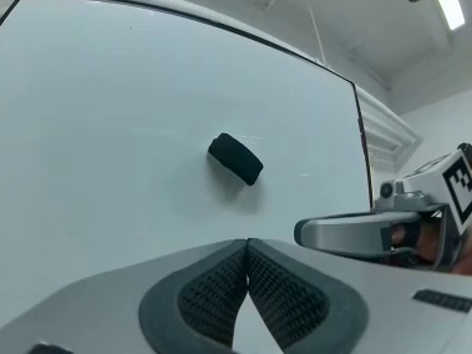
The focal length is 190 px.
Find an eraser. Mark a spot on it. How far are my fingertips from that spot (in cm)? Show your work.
Where the fingertips would meet: at (261, 239), depth ≈ 11.0 cm
Eraser: at (237, 160), depth ≈ 35.5 cm
Forward = object depth - fingertip depth = 35.5 - 11.0 = 24.5 cm
Right of the fingertips ≈ -2.9 cm
Down from the fingertips ≈ -4.1 cm
Distance = √(forward² + right² + down²) = √(24.5² + (-2.9)² + (-4.1)²) = 25.0 cm
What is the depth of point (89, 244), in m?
0.24
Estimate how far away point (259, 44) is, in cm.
52.1
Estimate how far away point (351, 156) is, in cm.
59.6
